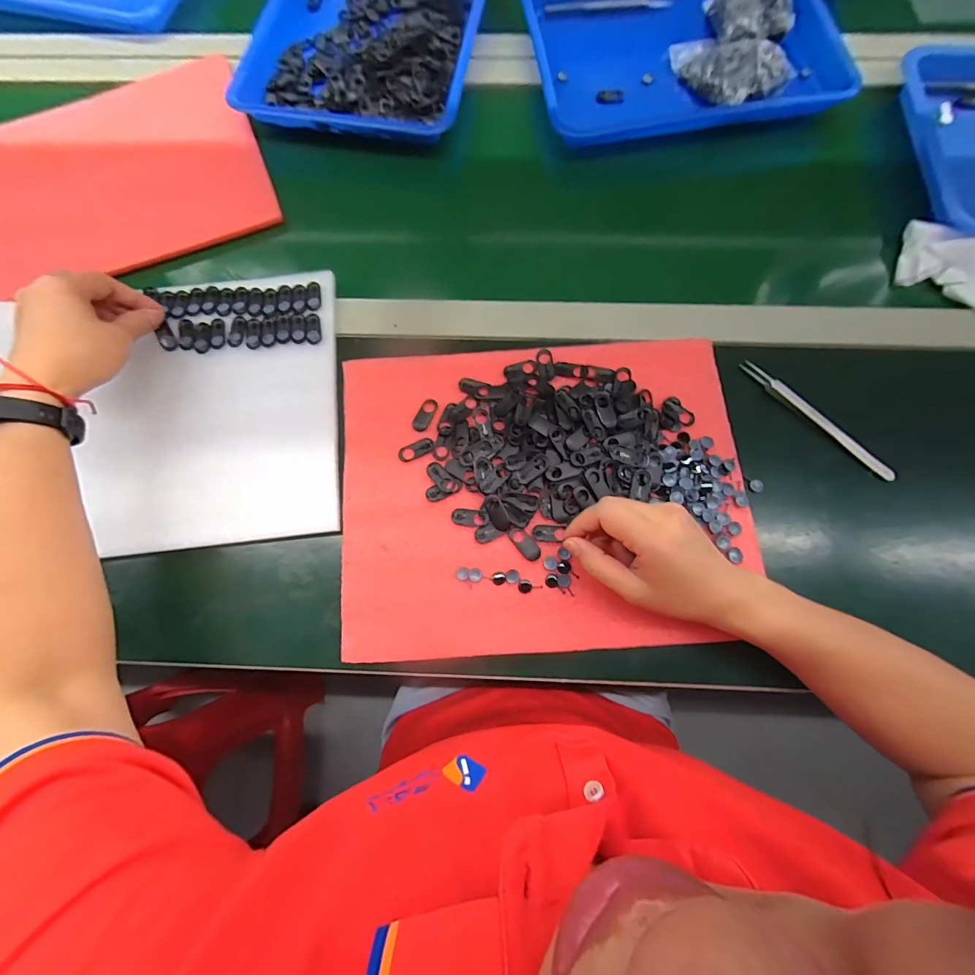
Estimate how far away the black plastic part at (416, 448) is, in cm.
35.9
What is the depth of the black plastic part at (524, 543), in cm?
33.7
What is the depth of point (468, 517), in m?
0.34
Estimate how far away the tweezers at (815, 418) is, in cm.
36.3
